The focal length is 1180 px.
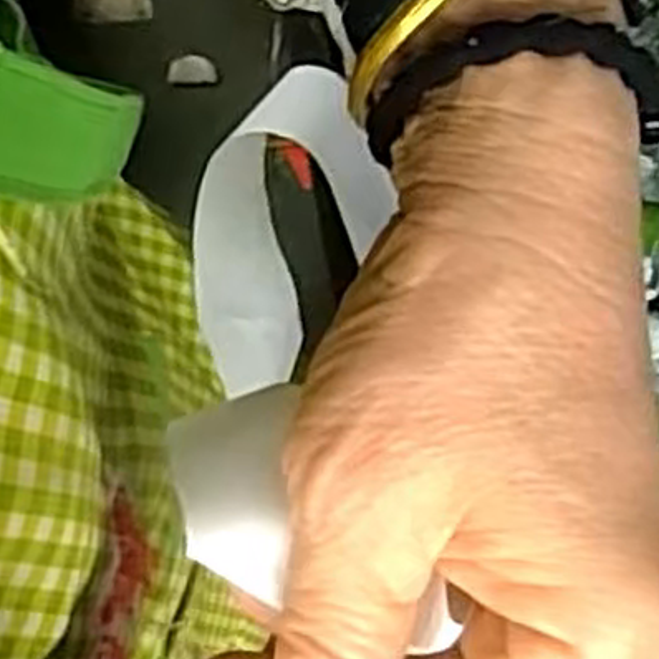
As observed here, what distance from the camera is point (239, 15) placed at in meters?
1.35

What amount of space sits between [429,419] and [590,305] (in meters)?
0.03

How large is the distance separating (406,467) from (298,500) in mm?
20

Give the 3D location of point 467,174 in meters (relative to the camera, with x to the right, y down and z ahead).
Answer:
(0.023, -0.025, 0.193)

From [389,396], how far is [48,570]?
0.08 meters

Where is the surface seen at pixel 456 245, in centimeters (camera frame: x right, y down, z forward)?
(2.0, -1.3, 18.9)

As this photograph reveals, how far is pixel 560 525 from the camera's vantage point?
179 millimetres

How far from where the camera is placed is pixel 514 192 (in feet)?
0.62

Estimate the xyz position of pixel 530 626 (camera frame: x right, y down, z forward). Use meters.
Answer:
(0.032, 0.047, 0.184)

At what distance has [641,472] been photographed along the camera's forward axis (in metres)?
0.18

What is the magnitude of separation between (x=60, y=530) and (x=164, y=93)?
1.21m

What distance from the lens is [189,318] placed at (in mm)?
505

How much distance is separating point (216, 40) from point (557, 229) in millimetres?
1229

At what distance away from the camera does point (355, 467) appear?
0.613 feet

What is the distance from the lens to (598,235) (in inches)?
7.55

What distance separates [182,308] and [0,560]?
0.960 feet

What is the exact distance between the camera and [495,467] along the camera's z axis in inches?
7.14

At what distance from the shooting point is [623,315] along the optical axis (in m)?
0.19
